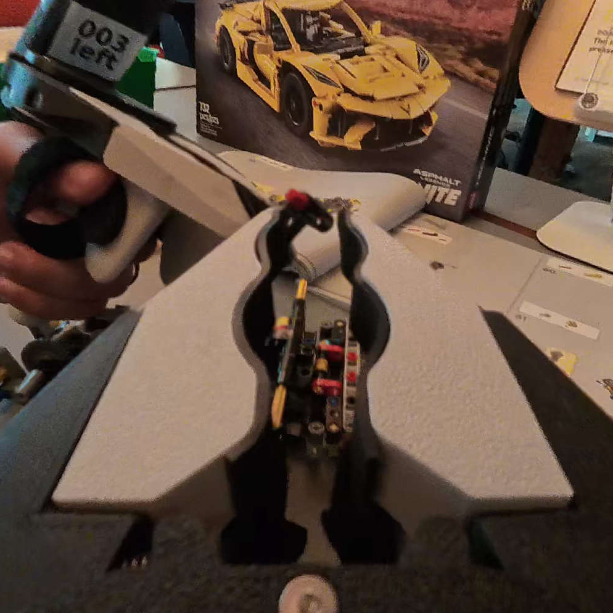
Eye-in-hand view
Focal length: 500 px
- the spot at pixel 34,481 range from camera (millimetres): 69
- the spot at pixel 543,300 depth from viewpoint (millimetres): 379
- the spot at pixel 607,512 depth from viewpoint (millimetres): 63
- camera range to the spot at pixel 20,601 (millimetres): 57
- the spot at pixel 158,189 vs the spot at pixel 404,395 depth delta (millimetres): 85
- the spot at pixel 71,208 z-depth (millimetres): 190
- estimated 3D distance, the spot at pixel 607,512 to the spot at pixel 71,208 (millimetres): 190
